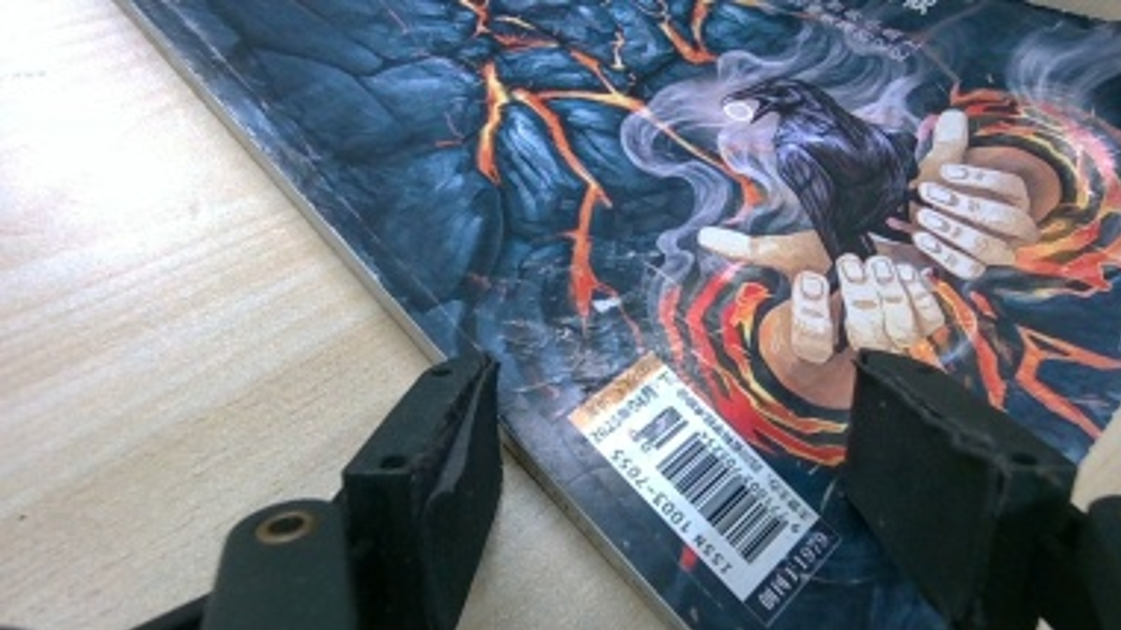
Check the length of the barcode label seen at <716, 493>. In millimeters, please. Approx. 39 mm
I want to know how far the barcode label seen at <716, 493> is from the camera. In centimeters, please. Approx. 9.1 cm
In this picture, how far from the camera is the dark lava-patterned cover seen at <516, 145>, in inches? Approx. 5.2 in
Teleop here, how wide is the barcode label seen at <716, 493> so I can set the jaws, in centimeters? Approx. 1.6 cm
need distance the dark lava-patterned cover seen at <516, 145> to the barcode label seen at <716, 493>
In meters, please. Approx. 0.083 m
